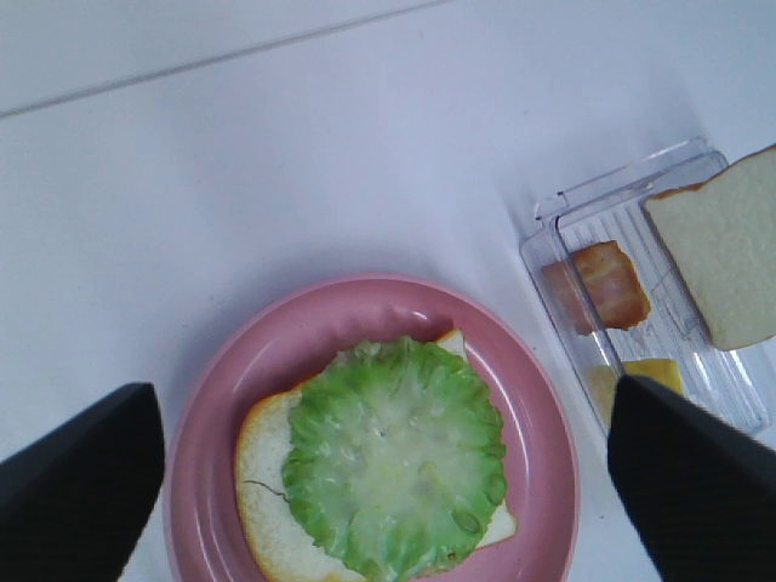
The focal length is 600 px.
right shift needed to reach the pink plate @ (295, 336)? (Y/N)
N
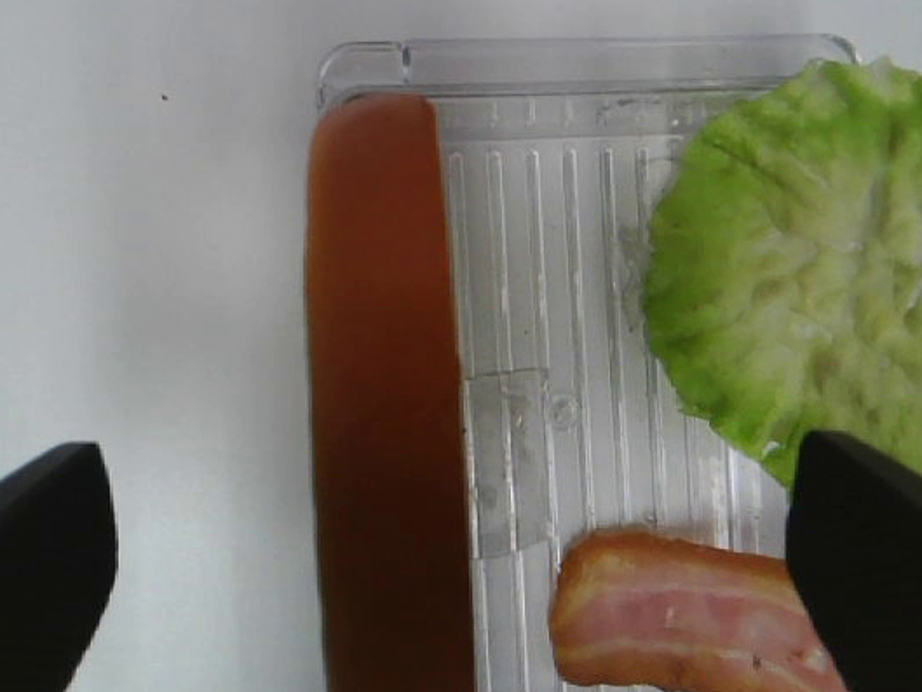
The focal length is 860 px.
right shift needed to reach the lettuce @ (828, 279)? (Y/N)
Y
